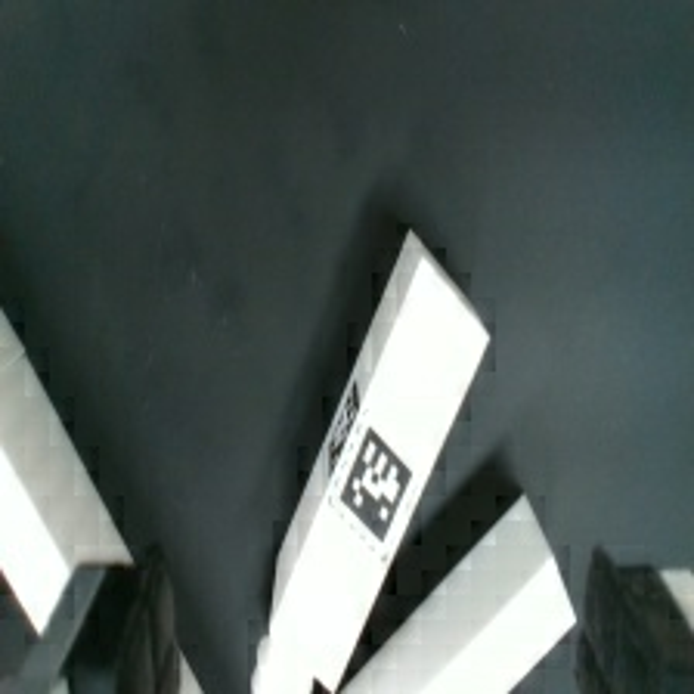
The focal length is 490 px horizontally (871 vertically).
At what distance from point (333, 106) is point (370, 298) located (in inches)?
1.80

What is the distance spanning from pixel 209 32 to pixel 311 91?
39mm

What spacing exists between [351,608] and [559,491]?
10.0 centimetres

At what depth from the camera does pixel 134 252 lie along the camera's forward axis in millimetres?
195

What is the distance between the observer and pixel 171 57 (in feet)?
0.60

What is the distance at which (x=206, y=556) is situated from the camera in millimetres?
219

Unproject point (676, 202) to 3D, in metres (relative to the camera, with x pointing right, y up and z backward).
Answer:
(0.133, 0.032, -0.201)

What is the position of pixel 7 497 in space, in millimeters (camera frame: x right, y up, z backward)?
(-123, -31, -175)

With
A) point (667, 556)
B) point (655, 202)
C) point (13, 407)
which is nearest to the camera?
point (13, 407)

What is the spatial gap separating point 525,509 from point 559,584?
2.1cm

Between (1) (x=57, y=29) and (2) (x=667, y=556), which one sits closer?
(1) (x=57, y=29)

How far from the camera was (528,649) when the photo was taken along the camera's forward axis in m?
0.20

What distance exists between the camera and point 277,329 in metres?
0.20

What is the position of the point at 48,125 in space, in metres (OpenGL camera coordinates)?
(-0.115, 0.046, -0.186)

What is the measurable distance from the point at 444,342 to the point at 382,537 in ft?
0.16

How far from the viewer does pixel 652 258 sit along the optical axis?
20.5 centimetres

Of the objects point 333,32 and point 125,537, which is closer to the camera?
point 333,32

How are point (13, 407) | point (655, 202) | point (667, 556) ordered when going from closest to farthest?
point (13, 407), point (655, 202), point (667, 556)

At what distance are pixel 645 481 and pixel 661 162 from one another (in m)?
0.08

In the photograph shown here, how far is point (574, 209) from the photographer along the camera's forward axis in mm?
200

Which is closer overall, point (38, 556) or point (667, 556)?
point (38, 556)

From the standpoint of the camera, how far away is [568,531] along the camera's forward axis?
225 mm

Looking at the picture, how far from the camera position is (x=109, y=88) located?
0.606ft
